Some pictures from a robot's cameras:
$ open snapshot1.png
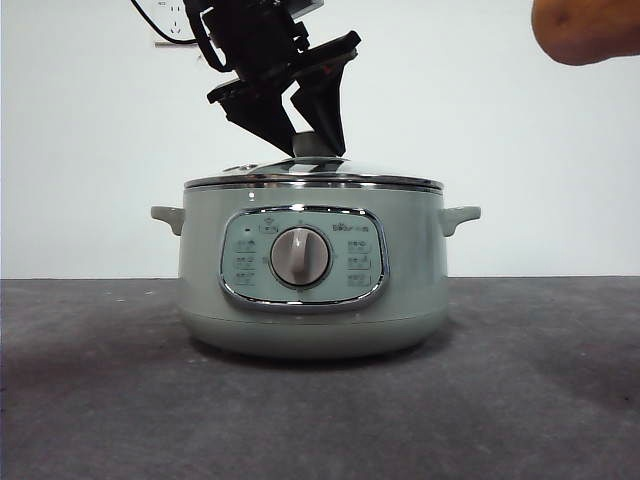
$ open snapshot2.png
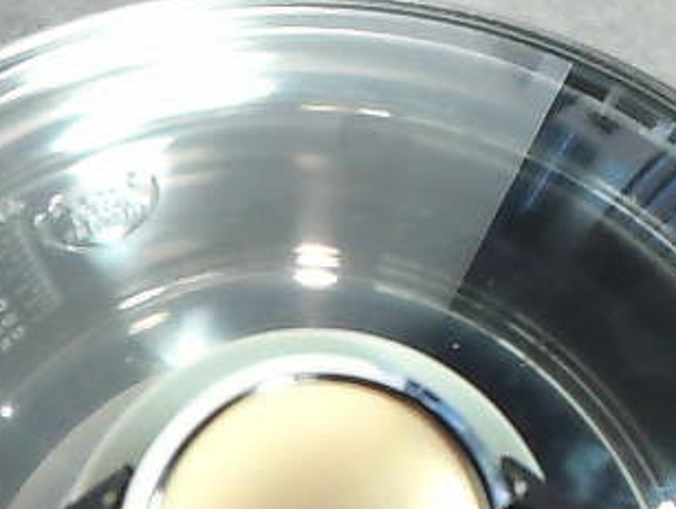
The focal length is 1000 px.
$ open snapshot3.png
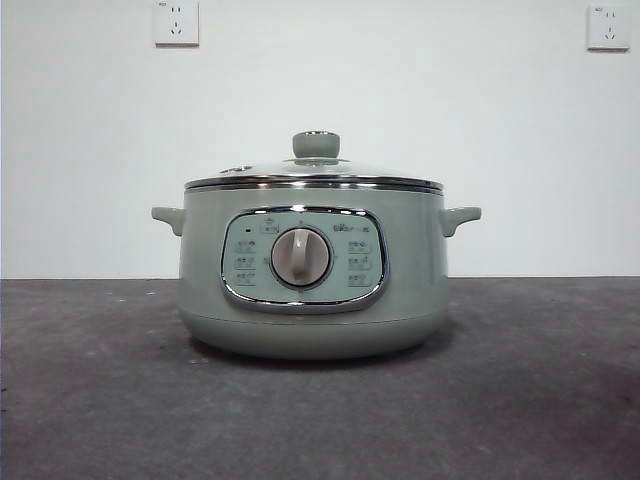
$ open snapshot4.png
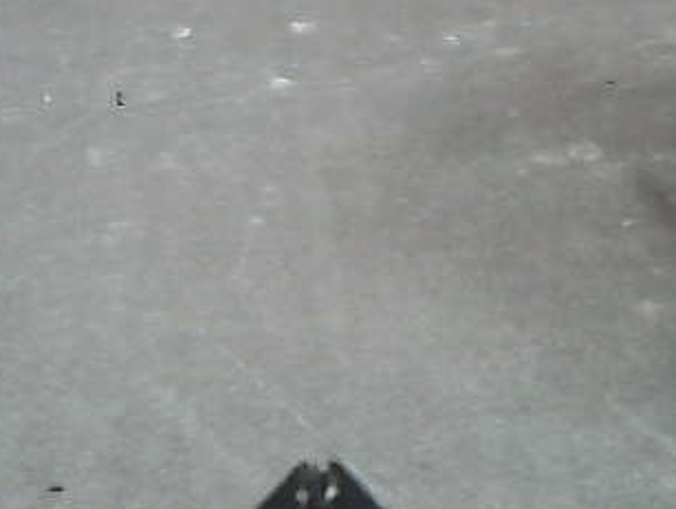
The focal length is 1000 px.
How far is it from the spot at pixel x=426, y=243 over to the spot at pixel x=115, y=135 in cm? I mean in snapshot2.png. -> 7.4
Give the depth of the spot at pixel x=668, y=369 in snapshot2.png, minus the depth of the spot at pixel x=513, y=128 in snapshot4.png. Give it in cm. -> -22.7
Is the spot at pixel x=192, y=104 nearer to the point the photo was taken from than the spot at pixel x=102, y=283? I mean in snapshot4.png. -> Nope
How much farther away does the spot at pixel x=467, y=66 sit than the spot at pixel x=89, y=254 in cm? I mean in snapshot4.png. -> 14.1
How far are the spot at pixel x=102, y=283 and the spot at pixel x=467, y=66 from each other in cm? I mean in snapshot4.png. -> 23.7
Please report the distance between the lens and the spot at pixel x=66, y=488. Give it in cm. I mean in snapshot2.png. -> 21.0
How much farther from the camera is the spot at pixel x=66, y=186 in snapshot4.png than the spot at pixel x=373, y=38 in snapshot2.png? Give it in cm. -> 18.6
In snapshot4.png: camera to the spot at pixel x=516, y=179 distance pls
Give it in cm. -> 40.9
